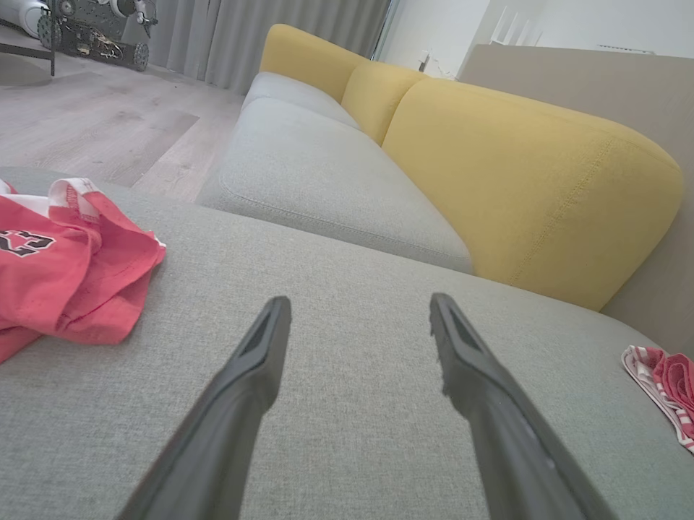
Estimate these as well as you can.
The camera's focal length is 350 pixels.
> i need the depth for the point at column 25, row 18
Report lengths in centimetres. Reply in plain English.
In this image, the depth of the point at column 25, row 18 is roughly 233.9 cm.
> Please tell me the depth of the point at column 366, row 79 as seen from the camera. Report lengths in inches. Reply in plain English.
The camera is separated from the point at column 366, row 79 by 85.3 in.
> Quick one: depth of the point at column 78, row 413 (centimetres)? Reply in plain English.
The distance from the camera to the point at column 78, row 413 is 17.8 cm.
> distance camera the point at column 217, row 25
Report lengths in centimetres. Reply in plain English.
In this image, the depth of the point at column 217, row 25 is roughly 311.4 cm.
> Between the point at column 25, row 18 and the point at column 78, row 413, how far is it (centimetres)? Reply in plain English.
The distance separating the point at column 78, row 413 and the point at column 25, row 18 is roughly 340.0 cm.
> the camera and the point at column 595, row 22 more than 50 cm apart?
yes
